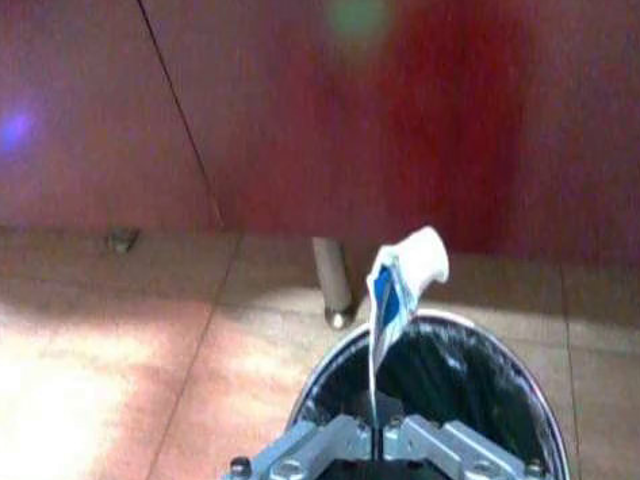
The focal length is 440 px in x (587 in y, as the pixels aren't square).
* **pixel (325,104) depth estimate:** 46.7 cm
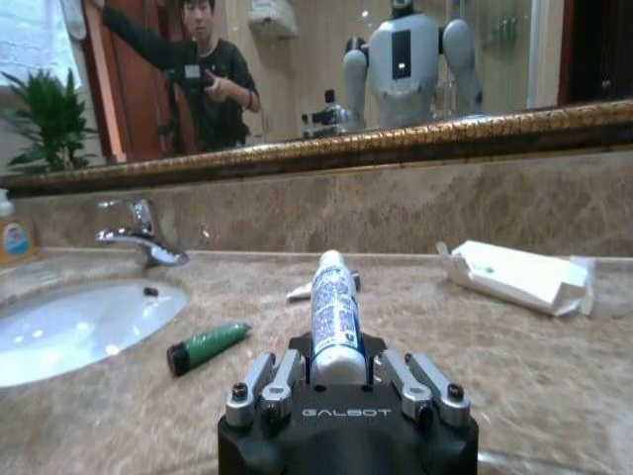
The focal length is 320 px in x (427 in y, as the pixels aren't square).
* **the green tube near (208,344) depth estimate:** 38.1 cm
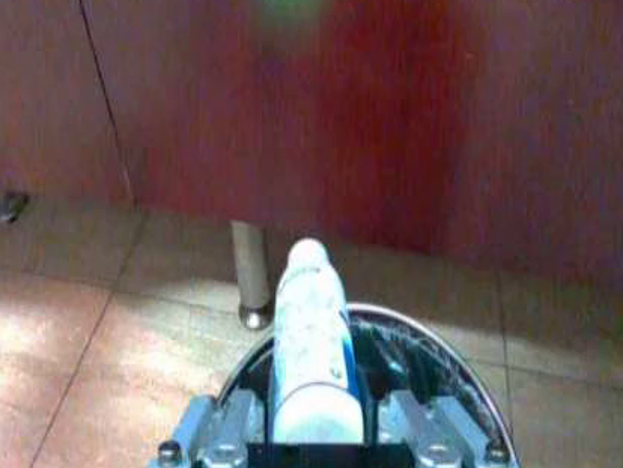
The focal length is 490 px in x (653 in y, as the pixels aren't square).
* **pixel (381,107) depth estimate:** 46.0 cm
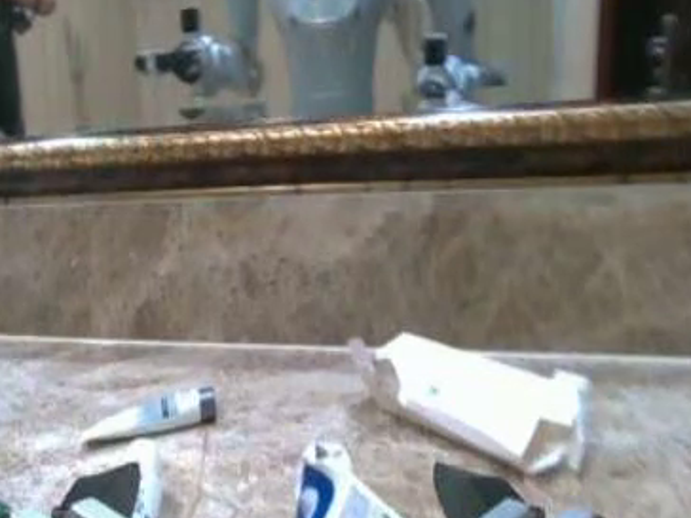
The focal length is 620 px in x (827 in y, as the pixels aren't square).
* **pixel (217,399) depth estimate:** 56.2 cm
